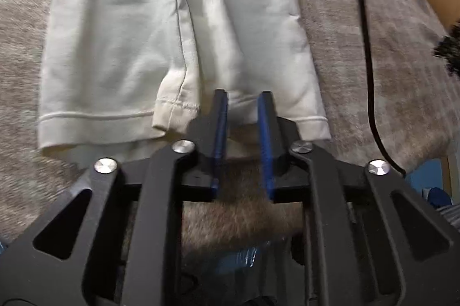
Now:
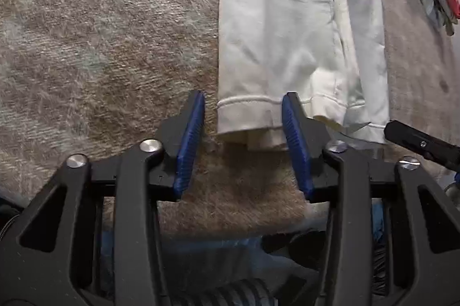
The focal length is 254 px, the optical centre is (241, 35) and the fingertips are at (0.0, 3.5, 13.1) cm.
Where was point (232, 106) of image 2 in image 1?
[40, 126]
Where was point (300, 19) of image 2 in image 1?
[144, 22]
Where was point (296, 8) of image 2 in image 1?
[140, 11]
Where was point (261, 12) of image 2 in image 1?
[76, 30]
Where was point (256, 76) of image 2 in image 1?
[60, 94]
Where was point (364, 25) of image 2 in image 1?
[261, 1]
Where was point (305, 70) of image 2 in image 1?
[152, 75]
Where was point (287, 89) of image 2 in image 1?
[126, 101]
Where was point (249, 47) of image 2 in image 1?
[56, 68]
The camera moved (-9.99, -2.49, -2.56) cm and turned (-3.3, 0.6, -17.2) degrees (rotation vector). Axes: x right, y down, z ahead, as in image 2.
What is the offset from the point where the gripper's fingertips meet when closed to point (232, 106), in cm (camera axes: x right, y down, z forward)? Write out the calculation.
Same point in image 1: (40, 126)
Lens distortion: too large to triangulate
Depth by eye ≈ 11.7 cm
Right of the camera ≈ -0.5 cm
Down from the camera ≈ 3.4 cm
From the fingertips = (right, down, depth) − fingertips = (-0.5, 3.4, 11.7) − (0.0, 3.5, 13.1) = (-0.5, -0.1, -1.4) cm
Is that point where the fingertips would close? yes
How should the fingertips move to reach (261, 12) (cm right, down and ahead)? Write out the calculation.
Same point in image 1: (76, 30)
Lens distortion: too large to triangulate
Depth by eye ≈ 15.0 cm
Right of the camera = (x − centre x) × depth ÷ focal length = (261 − 241) × 15.0 ÷ 254 = 1.2 cm
Down from the camera = (y − centre y) × depth ÷ focal length = (12 − 35) × 15.0 ÷ 254 = -1.4 cm
From the fingertips = (right, down, depth) − fingertips = (1.2, -1.4, 15.0) − (0.0, 3.5, 13.1) = (1.2, -4.9, 1.9) cm
Is that point where the fingertips would close? no
